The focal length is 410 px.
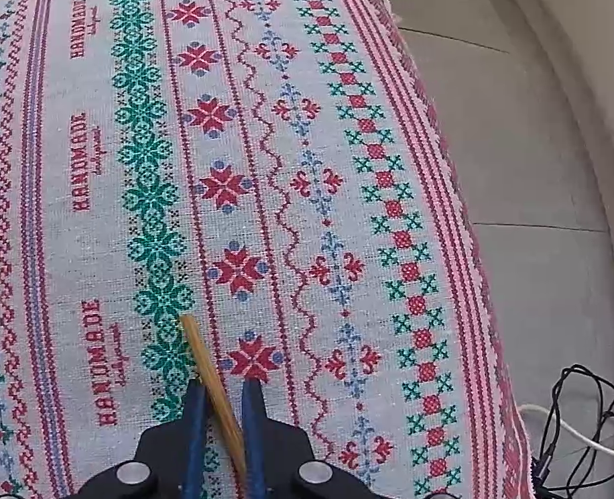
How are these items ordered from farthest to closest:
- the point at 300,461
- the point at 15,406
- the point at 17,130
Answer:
the point at 17,130 > the point at 15,406 > the point at 300,461

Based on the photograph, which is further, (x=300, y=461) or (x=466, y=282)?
(x=466, y=282)

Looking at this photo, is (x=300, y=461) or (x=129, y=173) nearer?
(x=300, y=461)

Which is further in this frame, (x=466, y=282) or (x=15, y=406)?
(x=466, y=282)

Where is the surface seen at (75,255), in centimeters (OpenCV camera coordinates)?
(-7.6, 0.1, 12.1)

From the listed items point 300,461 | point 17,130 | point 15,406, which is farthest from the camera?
point 17,130

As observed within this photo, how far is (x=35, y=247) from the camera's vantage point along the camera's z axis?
11.9 centimetres

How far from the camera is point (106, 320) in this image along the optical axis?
0.387 ft

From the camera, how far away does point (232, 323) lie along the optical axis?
12.5 cm

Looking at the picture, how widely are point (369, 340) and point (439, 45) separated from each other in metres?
0.558

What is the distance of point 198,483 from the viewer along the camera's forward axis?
0.244ft

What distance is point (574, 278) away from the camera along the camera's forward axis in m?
0.487

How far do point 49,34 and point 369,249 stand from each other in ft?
0.543

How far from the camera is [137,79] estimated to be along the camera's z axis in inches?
5.60

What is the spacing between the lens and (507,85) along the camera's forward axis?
55.1 centimetres

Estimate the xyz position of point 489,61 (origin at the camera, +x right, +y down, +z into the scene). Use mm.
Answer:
(298, -295, 557)

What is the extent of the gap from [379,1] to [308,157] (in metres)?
0.121

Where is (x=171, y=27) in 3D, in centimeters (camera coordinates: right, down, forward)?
(-5.2, -9.6, 15.2)

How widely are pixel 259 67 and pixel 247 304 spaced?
0.093 meters

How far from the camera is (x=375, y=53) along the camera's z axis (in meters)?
0.166

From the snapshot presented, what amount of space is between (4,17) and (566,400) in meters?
0.645

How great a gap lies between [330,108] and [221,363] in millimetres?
101

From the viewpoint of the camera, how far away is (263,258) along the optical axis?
0.435ft
